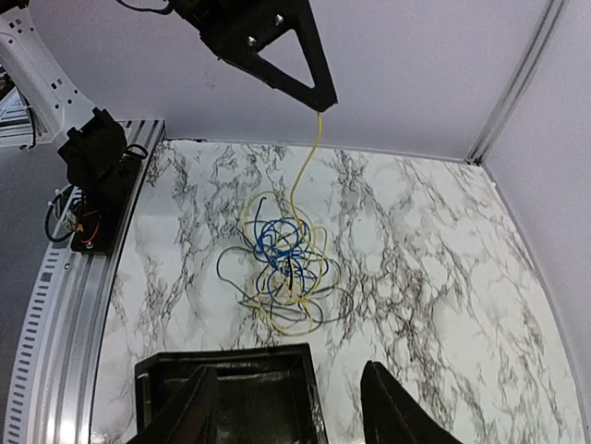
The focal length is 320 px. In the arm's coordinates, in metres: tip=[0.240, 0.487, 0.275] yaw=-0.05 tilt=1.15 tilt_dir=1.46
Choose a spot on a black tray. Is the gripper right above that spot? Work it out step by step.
Black tray: pixel (270, 404)
Spot straight below the gripper: (257, 422)
Offset right in the image: about 0.014 m
Offset up in the image: about 0.021 m
Image right, in the arm's axes = (cos(yaw), sin(yaw)) = (cos(-0.05), sin(-0.05)) = (0.999, -0.050)
Image up, in the arm's axes = (-sin(yaw), cos(yaw)) = (0.050, 0.999)
Move = offset right * image right + offset up * image up = 0.014 * (0.999, -0.050) + 0.021 * (0.050, 0.999) = (0.015, 0.020) m
Goal = tip + move = (0.240, 0.487) + (0.015, 0.020) = (0.255, 0.507) m
Distance to move = sqrt(0.015^2 + 0.020^2) = 0.025 m
Lined up (within 0.02 m)? 0.025 >= 0.02, so no
